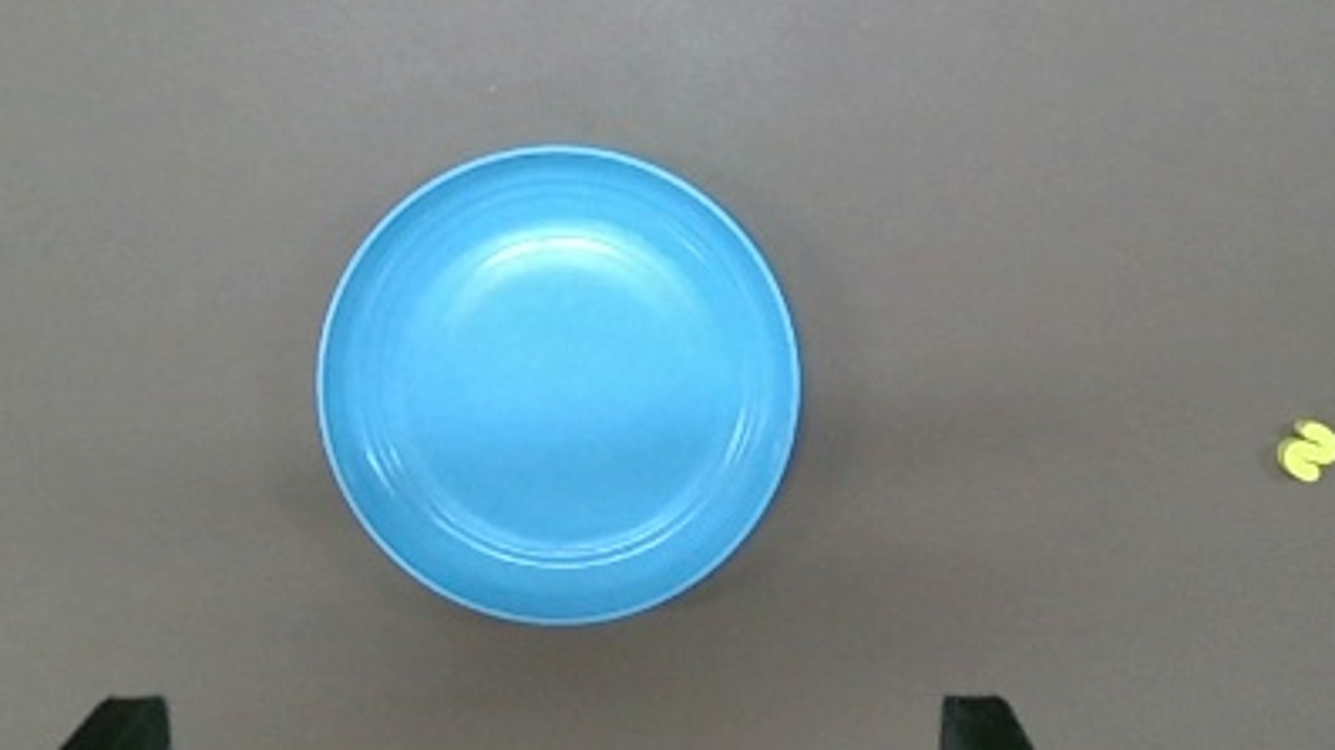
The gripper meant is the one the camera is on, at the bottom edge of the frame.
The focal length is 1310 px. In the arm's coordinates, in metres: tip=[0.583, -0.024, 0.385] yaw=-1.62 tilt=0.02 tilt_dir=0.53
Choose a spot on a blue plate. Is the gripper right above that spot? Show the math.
Blue plate: pixel (559, 388)
Where the gripper would land: (629, 315)
Error right in the image ≈ -0.031 m
Error up in the image ≈ -0.031 m
Image right, in the arm's axes = (cos(yaw), sin(yaw)) = (cos(-1.62), sin(-1.62)) = (-0.049, -0.999)
Image up, in the arm's axes = (-sin(yaw), cos(yaw)) = (0.999, -0.049)
Move = error right * image right + error up * image up = -0.031 * (-0.049, -0.999) + (-0.031) * (0.999, -0.049) = (-0.029, 0.032) m
Target = tip + move = (0.583, -0.024) + (-0.029, 0.032) = (0.554, 0.008) m
Length of the move = sqrt((-0.029)^2 + 0.032^2) = 0.043 m
Lined up (within 0.02 m)? 0.043 >= 0.02, so no
